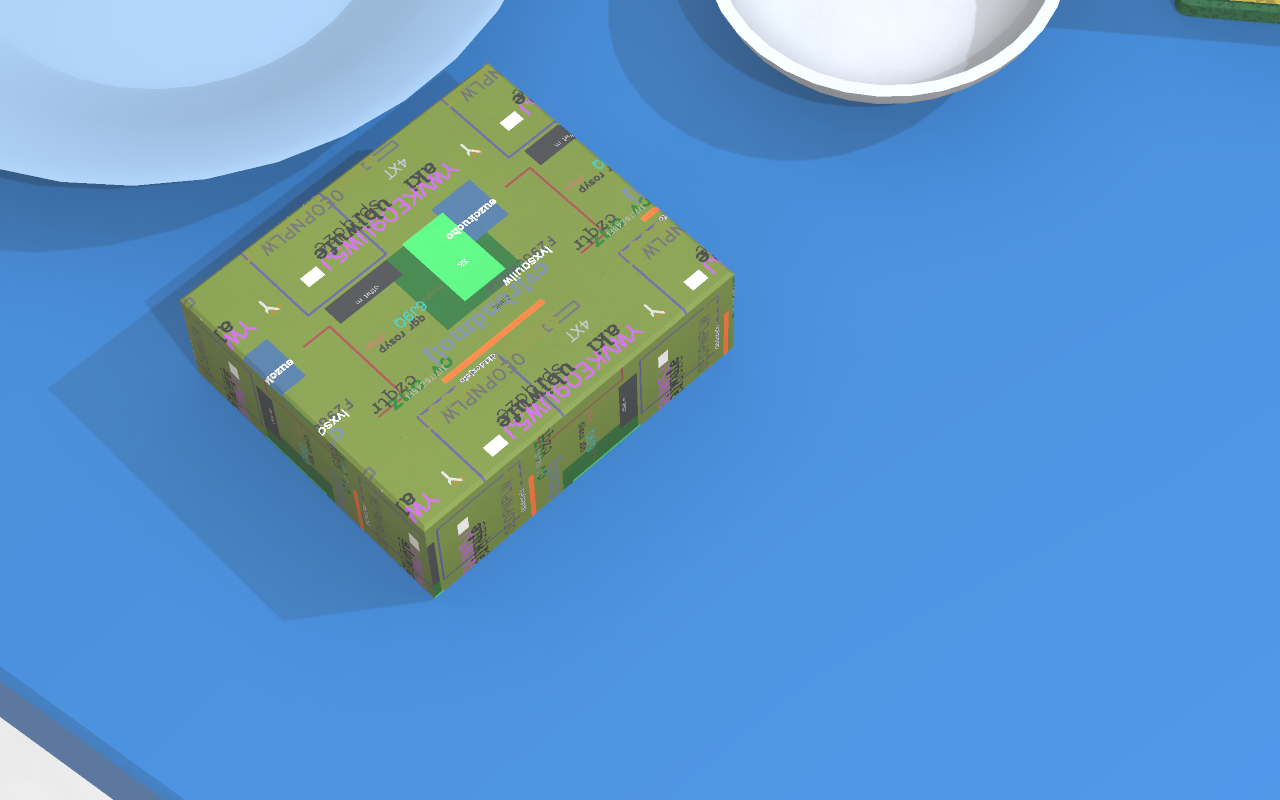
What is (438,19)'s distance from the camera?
0.69 m

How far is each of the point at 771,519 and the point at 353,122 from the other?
0.12 metres

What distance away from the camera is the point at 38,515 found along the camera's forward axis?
652 mm

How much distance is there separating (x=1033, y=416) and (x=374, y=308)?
0.455 feet

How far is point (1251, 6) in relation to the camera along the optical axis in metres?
0.71

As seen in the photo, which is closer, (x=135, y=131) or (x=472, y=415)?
(x=472, y=415)

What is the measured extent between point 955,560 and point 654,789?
0.259 ft

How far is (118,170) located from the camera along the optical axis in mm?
669

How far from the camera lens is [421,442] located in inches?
24.59

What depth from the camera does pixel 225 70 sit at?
2.308 feet

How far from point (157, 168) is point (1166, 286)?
215 mm

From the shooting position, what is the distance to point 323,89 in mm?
689

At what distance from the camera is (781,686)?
63.0 cm

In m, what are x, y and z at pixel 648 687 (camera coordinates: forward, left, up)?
(0.631, -0.002, -0.057)

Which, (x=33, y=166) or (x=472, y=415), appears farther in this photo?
(x=33, y=166)

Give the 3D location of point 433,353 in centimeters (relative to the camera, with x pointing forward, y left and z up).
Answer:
(63.5, 4.1, 0.9)

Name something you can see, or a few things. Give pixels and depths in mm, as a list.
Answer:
- box (461, 326): 638 mm
